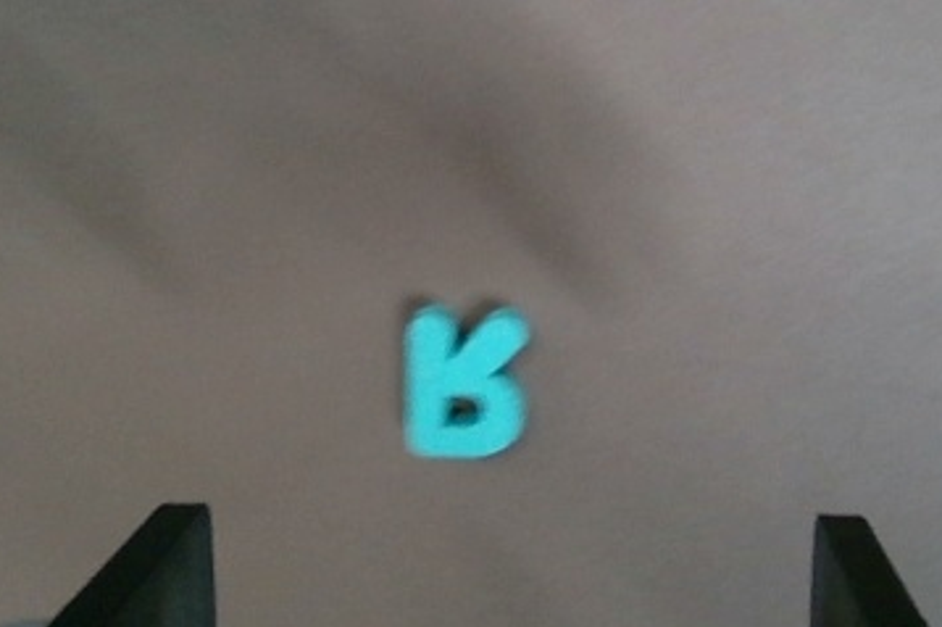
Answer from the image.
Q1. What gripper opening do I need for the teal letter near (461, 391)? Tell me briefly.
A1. Edge to edge, the teal letter near (461, 391) spans 2.5 cm.

